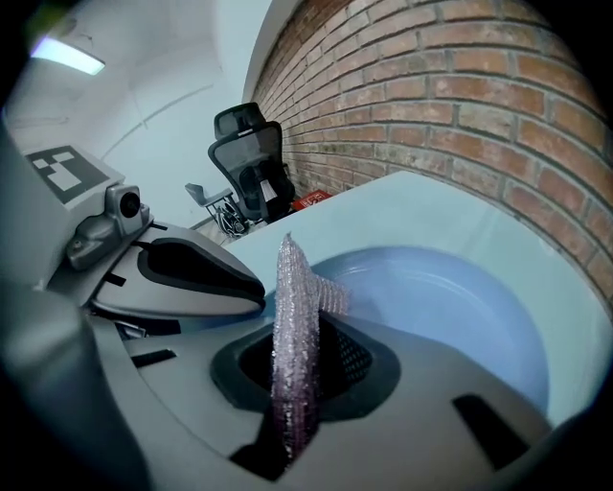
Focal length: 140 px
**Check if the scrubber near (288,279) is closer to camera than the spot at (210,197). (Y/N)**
Y

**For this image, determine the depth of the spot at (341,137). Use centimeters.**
about 49.1 cm

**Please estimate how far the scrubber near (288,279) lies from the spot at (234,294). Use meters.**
about 0.045 m

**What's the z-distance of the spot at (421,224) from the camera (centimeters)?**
about 17.9 cm

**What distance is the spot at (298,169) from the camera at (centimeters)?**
about 104.8 cm

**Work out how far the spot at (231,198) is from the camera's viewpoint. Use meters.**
about 1.156 m

